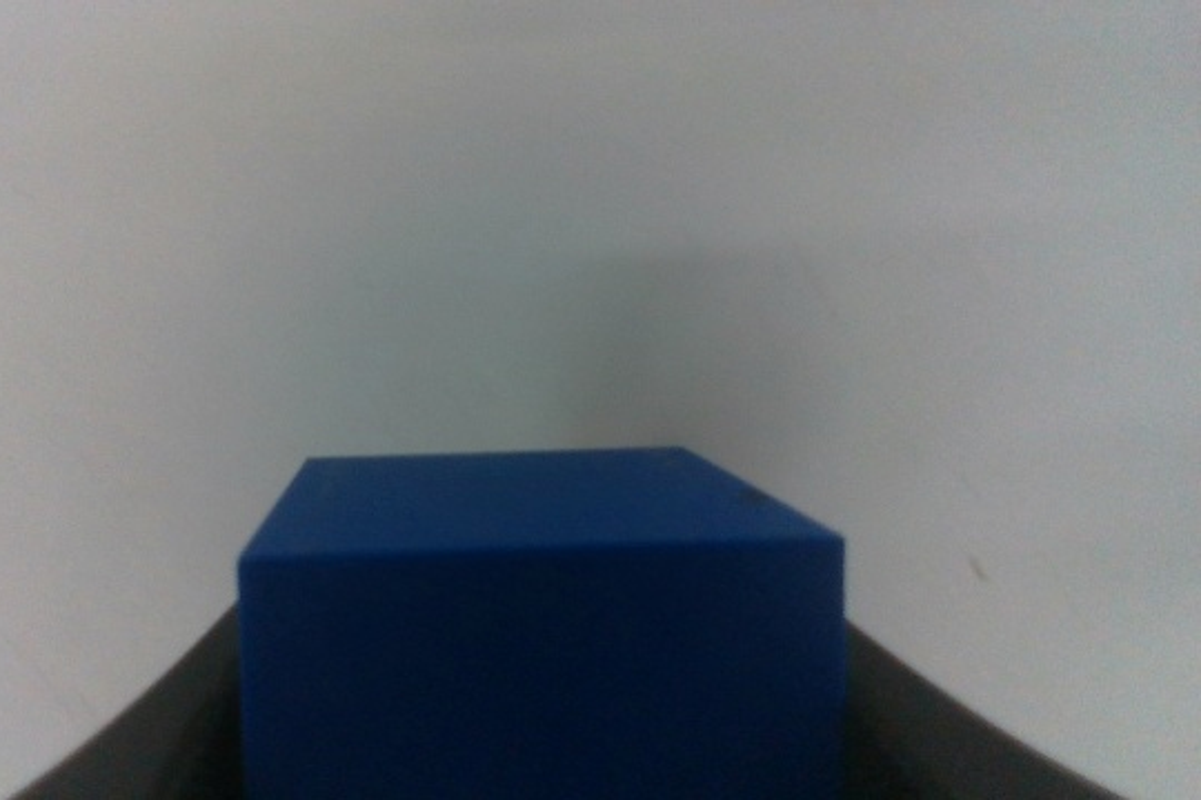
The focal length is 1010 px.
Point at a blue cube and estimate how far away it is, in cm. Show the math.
Position in the image: (541, 623)
Opposite edges: (241, 624), (844, 624)
Size in pixels = 844 - 241 = 603 px
True size: about 5.8 cm
Distance = focal length * true size / size in pixels = 1010 * 5.8 / 603 = 9.7 cm
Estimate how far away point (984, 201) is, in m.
0.34
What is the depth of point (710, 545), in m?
0.12
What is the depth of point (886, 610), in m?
0.33
